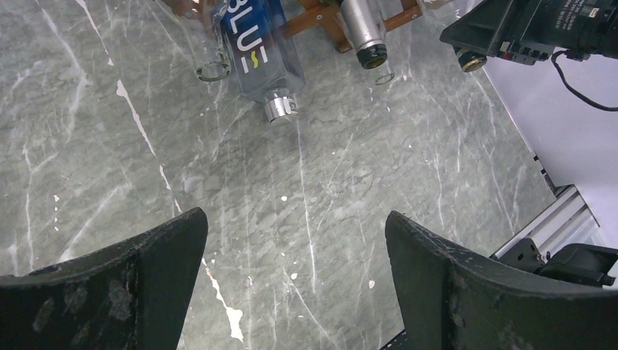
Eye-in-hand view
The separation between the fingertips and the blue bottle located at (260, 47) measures 24.0 cm.
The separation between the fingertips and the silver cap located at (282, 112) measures 20.7 cm.
